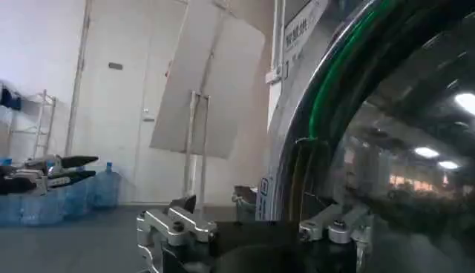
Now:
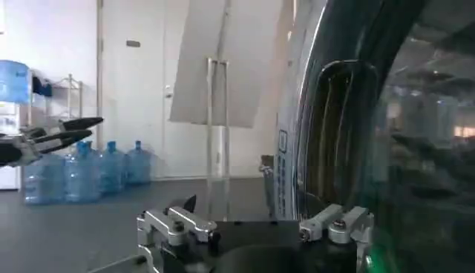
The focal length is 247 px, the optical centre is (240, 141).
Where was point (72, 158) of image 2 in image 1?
hidden
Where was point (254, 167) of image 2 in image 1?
[227, 196]
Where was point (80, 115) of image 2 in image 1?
[49, 132]
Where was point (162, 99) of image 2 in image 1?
[138, 122]
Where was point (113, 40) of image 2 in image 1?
[95, 61]
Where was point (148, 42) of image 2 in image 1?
[130, 66]
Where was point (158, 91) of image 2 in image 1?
[135, 114]
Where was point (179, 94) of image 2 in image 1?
[161, 123]
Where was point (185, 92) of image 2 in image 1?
[168, 121]
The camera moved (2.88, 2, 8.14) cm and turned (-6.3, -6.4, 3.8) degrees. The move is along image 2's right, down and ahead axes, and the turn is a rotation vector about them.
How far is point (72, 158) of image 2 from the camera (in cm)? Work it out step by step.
Match in image 1: hidden, so can't triangulate
Depth by eye: about 201.7 cm
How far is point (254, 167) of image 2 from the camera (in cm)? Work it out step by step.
Match in image 1: (227, 196)
Lens distortion: small
With the camera's turn undone = (227, 196) rotated by (6.3, 6.4, -3.8) degrees = (257, 168)
Disparity in x = 257 - 254 = 3 px, too small to triangulate
Depth by eye: about 303.5 cm
